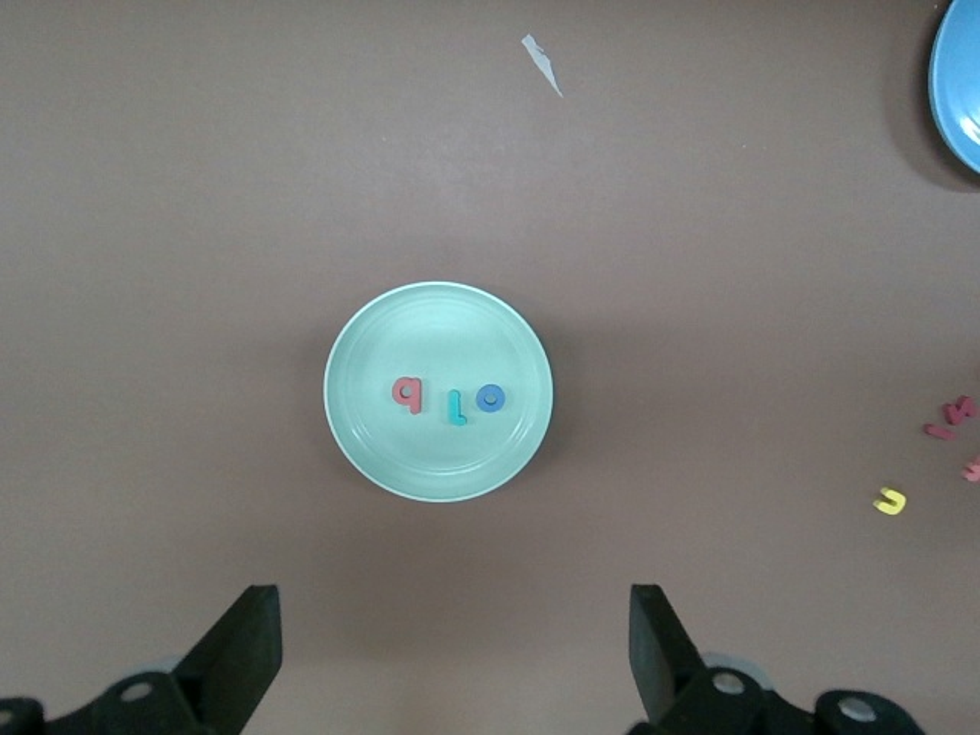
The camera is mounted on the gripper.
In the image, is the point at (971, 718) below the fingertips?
Yes.
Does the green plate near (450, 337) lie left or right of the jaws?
Confirmed: left.
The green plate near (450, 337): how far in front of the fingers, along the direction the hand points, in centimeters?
Approx. 36 cm.
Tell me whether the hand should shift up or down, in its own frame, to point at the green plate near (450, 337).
The gripper should go up.
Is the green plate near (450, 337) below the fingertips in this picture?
No.
